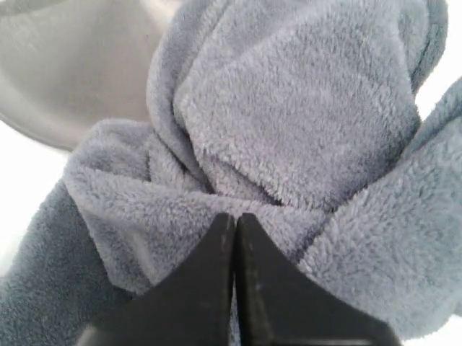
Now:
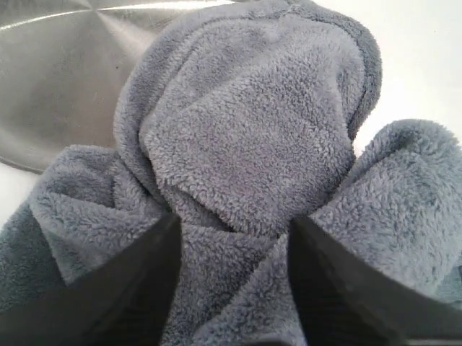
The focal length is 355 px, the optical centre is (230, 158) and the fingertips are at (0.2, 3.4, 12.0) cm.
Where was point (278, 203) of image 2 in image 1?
[332, 173]
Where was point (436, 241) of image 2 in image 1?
out of view
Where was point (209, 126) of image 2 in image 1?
[251, 86]
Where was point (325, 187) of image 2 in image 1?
[386, 153]
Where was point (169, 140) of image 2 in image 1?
[206, 104]
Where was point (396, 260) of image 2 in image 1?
out of view
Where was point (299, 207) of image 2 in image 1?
[356, 178]
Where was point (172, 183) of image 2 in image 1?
[211, 152]
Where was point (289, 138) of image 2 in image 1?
[342, 97]
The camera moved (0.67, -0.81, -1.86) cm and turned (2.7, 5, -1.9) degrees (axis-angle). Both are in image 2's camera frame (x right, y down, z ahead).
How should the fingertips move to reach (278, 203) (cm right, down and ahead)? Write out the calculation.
Same point in image 1: (332, 173)
Lens distortion: small
With the camera's turn undone = (332, 173) rotated by (-2.7, -5, 1.9) degrees = (299, 192)
Parallax in x = 299 - 278 = 21 px
Pixels from centre = 299 - 230 = 69 px
Depth = (focal length × move right - pixels from centre × move ahead) / parallax = (355 × 0.67 - 69 × (-1.86)) / 21 = (237.85 - (-128.34)) / 21 = 366.19 / 21 = 17.4 cm
Right of the camera = (x - centre x) × depth / focal length = (278 - 230) × 17.4 / 355 = 2.4 cm
Down from the camera = (y - centre y) × depth / focal length = (203 - 158) × 17.4 / 355 = 2.2 cm
From the fingertips = (right, down, depth) - fingertips = (2.4, 2.2, 17.4) - (0.2, 3.4, 12.0) = (2.2, -1.2, 5.4) cm
If I closed now, would that point be between the fingertips? no
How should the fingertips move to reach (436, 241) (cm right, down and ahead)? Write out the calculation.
Same point in image 1: out of view, so can't triangulate
Depth by eye ≈ 14.1 cm
Right of the camera = (x - centre x) × depth / focal length = (436 - 230) × 14.1 / 355 = 8.2 cm
Down from the camera = (y - centre y) × depth / focal length = (241 - 158) × 14.1 / 355 = 3.3 cm
From the fingertips = (right, down, depth) - fingertips = (8.2, 3.3, 14.1) - (0.2, 3.4, 12.0) = (8.0, -0.1, 2.1) cm
If I closed now, would that point be between the fingertips? no
